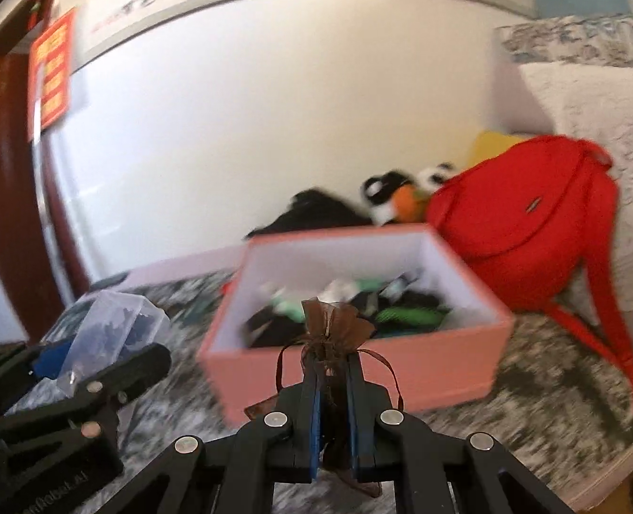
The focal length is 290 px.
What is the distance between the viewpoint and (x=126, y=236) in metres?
0.95

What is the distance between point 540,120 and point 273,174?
857 mm

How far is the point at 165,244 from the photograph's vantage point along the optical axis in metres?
0.97

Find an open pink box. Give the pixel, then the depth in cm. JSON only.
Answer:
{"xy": [432, 365], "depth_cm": 28.7}

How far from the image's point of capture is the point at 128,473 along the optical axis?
0.24 m

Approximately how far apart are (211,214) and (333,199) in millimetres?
411

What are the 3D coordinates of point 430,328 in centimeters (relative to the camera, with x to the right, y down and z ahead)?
(16.8, 10.3, 39.8)

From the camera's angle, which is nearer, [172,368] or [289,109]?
[172,368]

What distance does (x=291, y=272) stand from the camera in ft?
1.94

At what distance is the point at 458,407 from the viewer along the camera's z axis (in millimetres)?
316

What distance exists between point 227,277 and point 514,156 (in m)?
0.76

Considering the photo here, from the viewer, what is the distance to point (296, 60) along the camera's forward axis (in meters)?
0.76

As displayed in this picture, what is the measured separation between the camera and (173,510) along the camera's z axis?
0.128 feet

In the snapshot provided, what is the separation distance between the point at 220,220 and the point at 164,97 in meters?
0.49

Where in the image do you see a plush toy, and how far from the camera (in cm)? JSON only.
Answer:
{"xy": [396, 199], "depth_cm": 75.8}

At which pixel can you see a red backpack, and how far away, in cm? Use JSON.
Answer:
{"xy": [529, 232], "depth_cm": 45.5}

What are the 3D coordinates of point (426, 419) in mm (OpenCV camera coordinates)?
(138, 202, 307)

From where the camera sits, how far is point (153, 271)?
83.5cm

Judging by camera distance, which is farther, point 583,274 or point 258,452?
point 583,274

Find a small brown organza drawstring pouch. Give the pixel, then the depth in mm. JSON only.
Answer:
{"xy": [332, 329], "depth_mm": 124}
